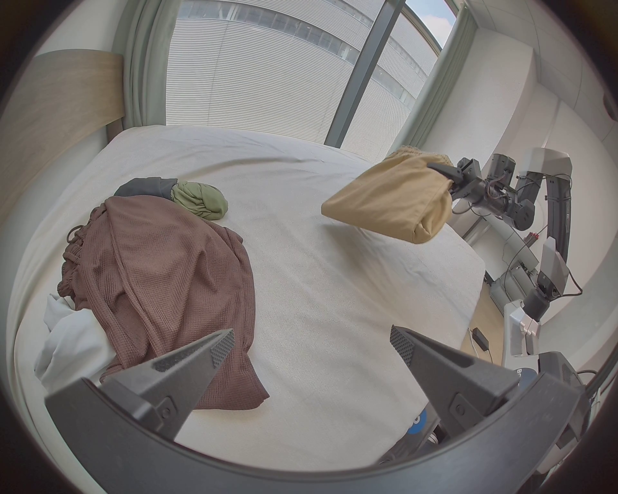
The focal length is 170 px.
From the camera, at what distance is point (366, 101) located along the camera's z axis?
1138 mm

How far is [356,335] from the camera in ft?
0.797

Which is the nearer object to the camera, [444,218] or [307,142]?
[444,218]

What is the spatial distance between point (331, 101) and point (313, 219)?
138.6 cm

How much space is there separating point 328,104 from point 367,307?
1580mm

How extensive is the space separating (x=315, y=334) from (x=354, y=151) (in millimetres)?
1750

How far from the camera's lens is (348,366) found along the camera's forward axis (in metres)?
0.203

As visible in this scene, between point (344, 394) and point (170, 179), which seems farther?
point (170, 179)

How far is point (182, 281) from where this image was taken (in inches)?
6.66

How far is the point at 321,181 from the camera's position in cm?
62.2

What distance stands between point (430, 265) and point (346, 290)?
0.371 m

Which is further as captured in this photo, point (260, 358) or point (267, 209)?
point (267, 209)

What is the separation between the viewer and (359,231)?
0.460 meters

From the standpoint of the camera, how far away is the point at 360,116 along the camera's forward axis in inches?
48.82

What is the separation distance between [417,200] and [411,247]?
0.324 m

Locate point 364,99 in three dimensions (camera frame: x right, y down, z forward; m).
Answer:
(0.483, -1.300, 1.117)

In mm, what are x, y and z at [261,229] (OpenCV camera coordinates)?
(-100, -36, 338)

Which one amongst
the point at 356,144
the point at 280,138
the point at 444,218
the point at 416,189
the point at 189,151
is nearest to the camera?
the point at 444,218

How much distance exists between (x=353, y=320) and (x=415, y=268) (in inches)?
11.72

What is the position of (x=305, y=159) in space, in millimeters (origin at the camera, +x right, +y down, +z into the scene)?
(-19, -440, 772)

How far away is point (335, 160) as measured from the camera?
0.954m

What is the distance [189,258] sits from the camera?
18.7 cm

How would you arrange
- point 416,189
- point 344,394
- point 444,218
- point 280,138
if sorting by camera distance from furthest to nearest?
point 280,138, point 416,189, point 444,218, point 344,394
